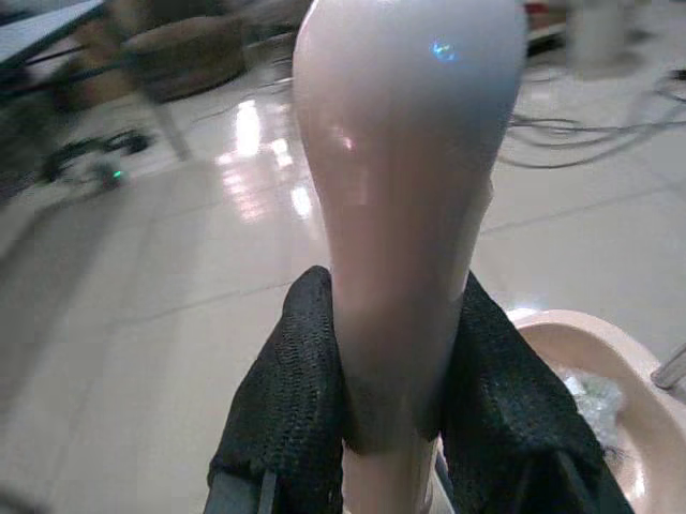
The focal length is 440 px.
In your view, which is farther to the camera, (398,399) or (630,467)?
(630,467)

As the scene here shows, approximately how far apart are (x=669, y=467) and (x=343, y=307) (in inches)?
20.65

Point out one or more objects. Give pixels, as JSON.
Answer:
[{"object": "broom handle", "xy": [407, 214]}]

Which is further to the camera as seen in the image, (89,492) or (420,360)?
(89,492)

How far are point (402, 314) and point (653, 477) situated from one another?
544 millimetres

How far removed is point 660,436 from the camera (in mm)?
433

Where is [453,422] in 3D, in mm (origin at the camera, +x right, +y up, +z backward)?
(17, -26, -68)

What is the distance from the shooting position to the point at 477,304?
0.072 meters

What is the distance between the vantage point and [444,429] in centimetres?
7.4

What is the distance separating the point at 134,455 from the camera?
2.940ft

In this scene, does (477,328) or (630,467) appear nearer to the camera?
(477,328)

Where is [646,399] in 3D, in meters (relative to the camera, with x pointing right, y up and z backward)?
(0.301, -0.143, -0.436)

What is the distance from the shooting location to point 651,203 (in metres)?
1.036

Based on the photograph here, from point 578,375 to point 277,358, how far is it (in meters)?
0.525

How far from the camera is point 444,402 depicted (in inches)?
2.82

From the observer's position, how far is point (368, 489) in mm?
87

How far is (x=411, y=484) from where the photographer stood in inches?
3.43
